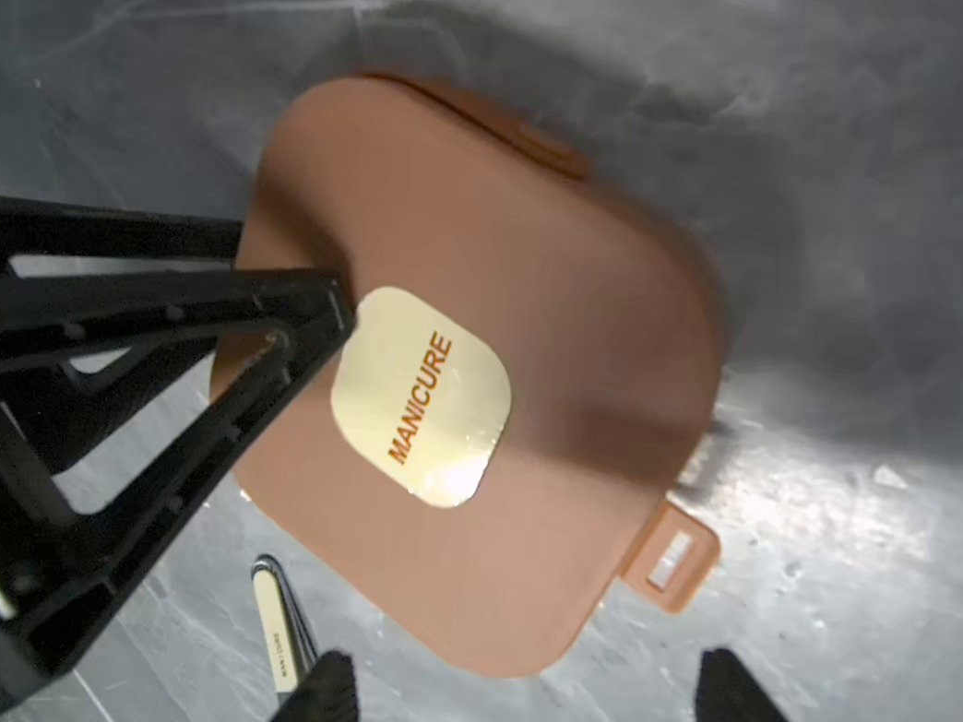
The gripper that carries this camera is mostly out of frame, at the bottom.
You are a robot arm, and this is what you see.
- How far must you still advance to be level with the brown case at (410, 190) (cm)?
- About 5.9 cm
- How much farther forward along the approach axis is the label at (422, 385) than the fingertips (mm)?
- About 50 mm
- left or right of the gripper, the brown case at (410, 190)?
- Left
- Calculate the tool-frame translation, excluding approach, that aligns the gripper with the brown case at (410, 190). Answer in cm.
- Left 1.8 cm, up 5.7 cm
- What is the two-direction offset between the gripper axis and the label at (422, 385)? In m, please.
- Left 0.016 m, up 0.021 m
